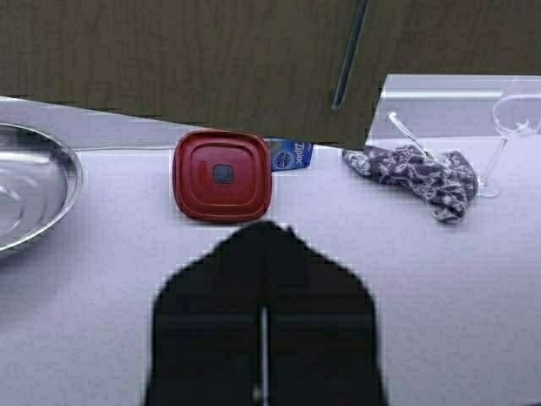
Q1. What is the direct line distance between the point at (314, 238) and the point at (483, 114)? [centimeters] Number only.
A1. 47.3

Q2. Next: the point at (139, 376) or the point at (134, 205), which is closer to the camera?
A2. point at (139, 376)

Q3. Depth estimate for the point at (314, 238), please. [centimeters] Number only.
A3. 77.0

Q4. Is the point at (483, 114) nearer the camera than the point at (450, 322), or is it the reverse?
A4. point at (450, 322)

